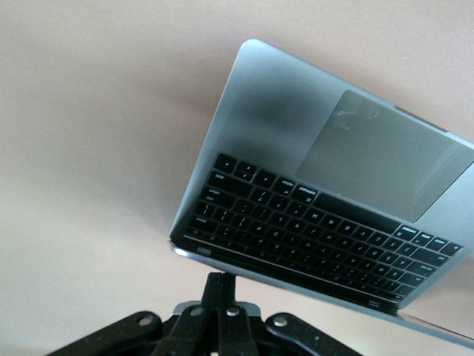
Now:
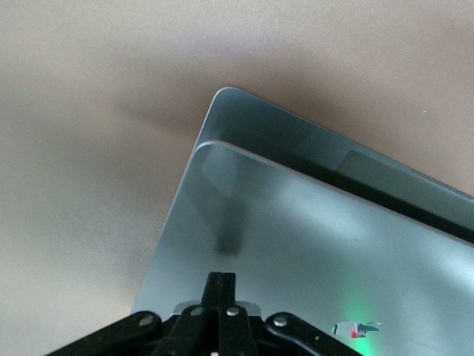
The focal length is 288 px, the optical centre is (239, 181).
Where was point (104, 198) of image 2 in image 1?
[153, 139]
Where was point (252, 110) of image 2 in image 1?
[269, 61]
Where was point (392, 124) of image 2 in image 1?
[379, 69]
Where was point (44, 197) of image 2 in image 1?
[105, 140]
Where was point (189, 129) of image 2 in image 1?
[221, 78]
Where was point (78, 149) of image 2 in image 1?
[134, 98]
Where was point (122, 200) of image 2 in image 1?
[166, 141]
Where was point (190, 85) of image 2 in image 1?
[222, 42]
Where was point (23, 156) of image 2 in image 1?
[92, 105]
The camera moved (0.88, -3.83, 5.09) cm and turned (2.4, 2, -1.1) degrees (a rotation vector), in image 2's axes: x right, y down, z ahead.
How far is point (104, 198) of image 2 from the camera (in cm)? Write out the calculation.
In image 1: (153, 139)
Lens distortion: small
With the camera's turn undone = (153, 139) rotated by (-2.4, -2, 1.1) degrees = (143, 149)
Parallax in y = 149 - 198 = -49 px
Pixels from centre = 149 - 181 = -32 px
Depth = (focal length * move down - pixels from centre * move ahead) / parallax = (288 * (-3.83) - (-32) * 5.09) / (-49) = (-1103.04 - (-162.88)) / (-49) = -940.16 / (-49) = 19.2 cm
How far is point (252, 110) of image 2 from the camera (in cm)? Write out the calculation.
In image 1: (269, 61)
Lens distortion: small
With the camera's turn undone = (269, 61) rotated by (-2.4, -2, 1.1) degrees = (261, 76)
Parallax in y = 76 - 110 = -34 px
Pixels from centre = 76 - 181 = -105 px
Depth = (focal length * move down - pixels from centre * move ahead) / parallax = (288 * (-3.83) - (-105) * 5.09) / (-34) = (-1103.04 - (-534.45)) / (-34) = -568.59 / (-34) = 16.7 cm
